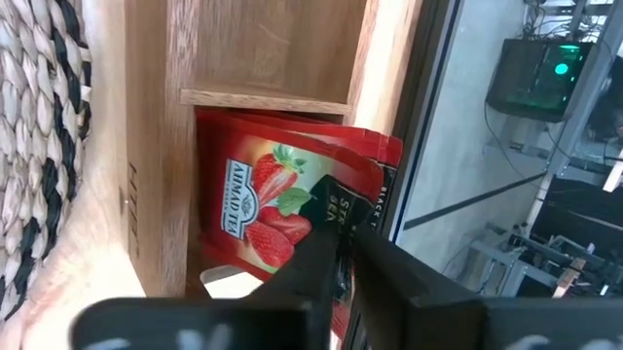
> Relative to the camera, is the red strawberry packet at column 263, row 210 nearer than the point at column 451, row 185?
Yes.
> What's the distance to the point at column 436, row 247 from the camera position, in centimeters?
259.3 centimeters.
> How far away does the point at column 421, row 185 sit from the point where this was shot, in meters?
2.101 meters.
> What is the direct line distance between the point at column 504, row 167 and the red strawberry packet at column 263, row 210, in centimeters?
345.2 centimeters.
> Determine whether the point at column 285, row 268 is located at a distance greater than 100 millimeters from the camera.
No.
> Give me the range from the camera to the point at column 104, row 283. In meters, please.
0.133 meters.
